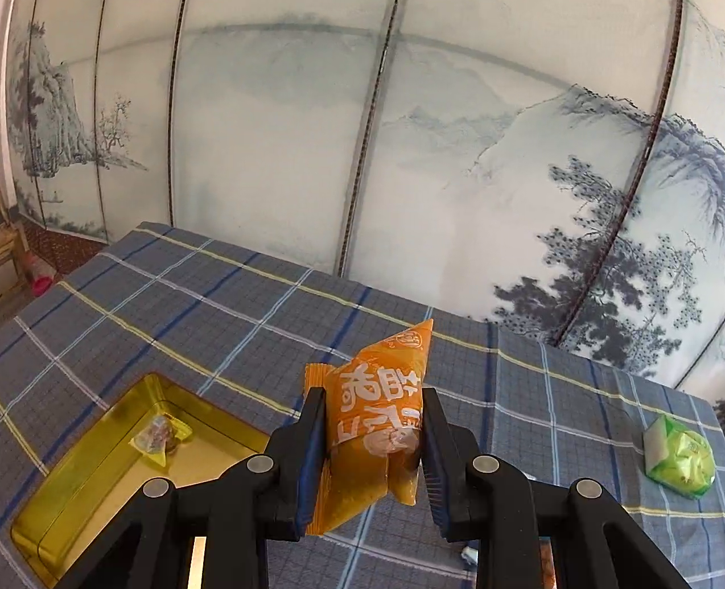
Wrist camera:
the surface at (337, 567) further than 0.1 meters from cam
Yes.
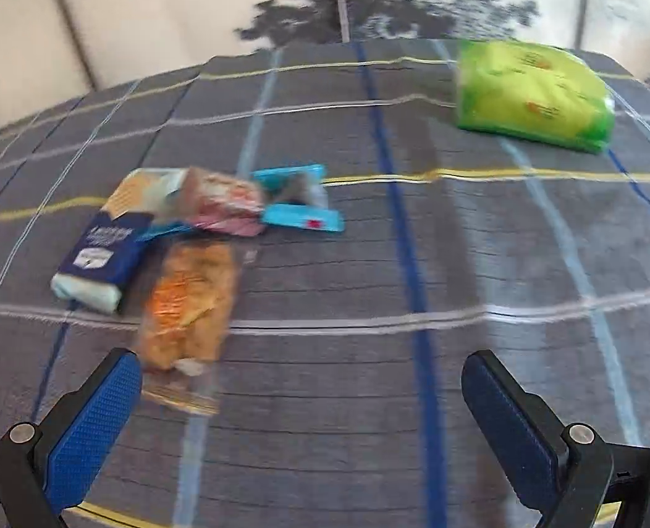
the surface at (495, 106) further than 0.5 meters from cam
No.
